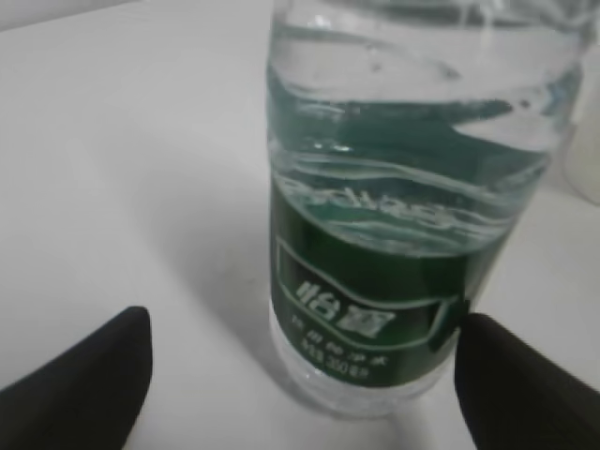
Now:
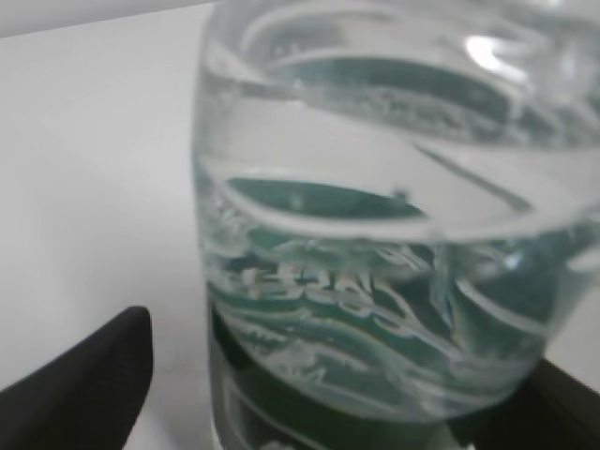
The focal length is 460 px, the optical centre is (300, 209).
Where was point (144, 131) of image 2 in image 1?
[187, 98]
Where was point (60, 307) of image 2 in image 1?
[131, 236]
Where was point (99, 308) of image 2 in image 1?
[162, 236]
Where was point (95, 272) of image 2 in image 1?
[156, 209]
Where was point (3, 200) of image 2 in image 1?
[75, 155]
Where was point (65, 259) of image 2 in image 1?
[131, 200]
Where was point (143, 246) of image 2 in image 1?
[193, 189]
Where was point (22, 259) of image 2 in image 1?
[96, 200]
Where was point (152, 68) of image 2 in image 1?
[190, 43]
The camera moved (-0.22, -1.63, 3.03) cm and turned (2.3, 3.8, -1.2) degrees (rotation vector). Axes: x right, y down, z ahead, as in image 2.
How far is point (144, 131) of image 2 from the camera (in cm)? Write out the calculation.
In image 1: (187, 98)
Lens distortion: small
Corrected for the turn = (187, 98) rotated by (-2.3, -3.8, 1.2) degrees = (157, 113)
Shift in y = 113 − 131 = -18 px
Pixels from centre = 113 − 209 = -96 px
Depth = (focal length × move down − pixels from centre × move ahead) / shift = (460 × (-1.63) − (-96) × 3.03) / (-18) = (-749.8 − (-290.88)) / (-18) = -458.92 / (-18) = 25.5 cm
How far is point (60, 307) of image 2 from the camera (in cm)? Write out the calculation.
In image 1: (131, 236)
Lens distortion: small
Corrected for the turn = (131, 236) rotated by (-2.3, -3.8, 1.2) degrees = (94, 252)
Shift in y = 252 − 307 = -55 px
Pixels from centre = 252 − 209 = 43 px
Depth = (focal length × move down − pixels from centre × move ahead) / shift = (460 × (-1.63) − 43 × 3.03) / (-55) = (-749.8 − 130.29) / (-55) = -880.09 / (-55) = 16.0 cm
